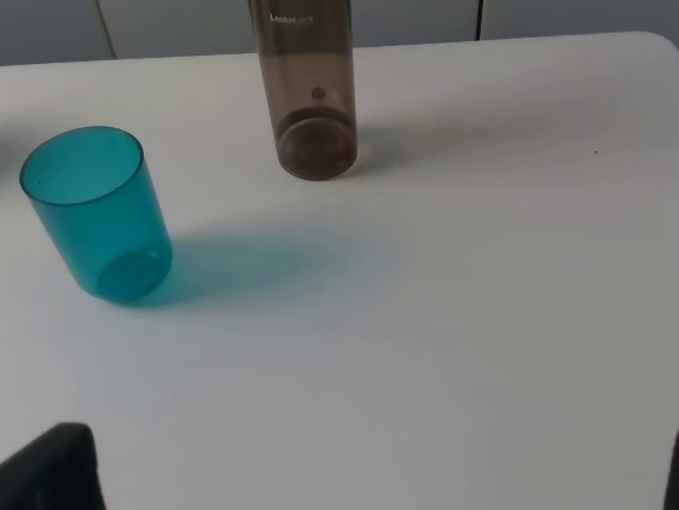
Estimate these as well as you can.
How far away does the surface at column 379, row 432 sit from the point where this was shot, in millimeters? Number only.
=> 406
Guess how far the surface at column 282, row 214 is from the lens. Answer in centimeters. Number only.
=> 52.5
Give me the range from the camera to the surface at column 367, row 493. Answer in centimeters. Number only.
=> 38.2
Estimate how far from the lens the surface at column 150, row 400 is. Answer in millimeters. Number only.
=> 429
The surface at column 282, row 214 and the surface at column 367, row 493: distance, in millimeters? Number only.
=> 218
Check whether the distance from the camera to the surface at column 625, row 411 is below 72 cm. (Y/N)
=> Y
